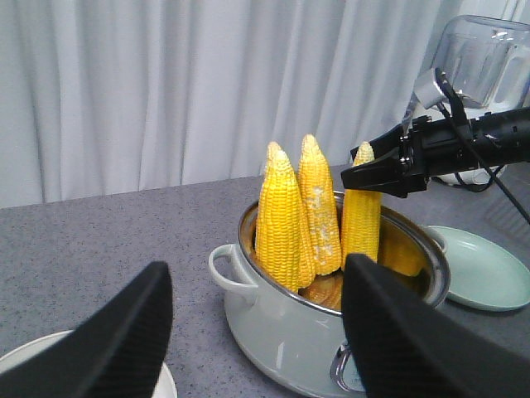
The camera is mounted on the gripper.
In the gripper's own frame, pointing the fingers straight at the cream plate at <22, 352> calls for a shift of 23.4 cm to the left and 24.4 cm down.
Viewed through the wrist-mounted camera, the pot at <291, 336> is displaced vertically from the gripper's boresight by 21.0 cm down.
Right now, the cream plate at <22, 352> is 40.9 cm from the gripper tips.
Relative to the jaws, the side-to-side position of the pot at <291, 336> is 3.9 cm to the right.
